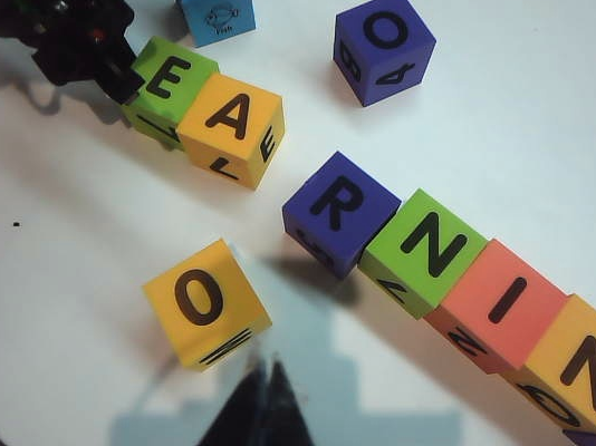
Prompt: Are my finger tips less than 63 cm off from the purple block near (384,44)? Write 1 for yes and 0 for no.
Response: 1

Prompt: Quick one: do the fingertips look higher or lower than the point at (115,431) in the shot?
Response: higher

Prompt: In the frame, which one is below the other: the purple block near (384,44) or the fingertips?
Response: the fingertips

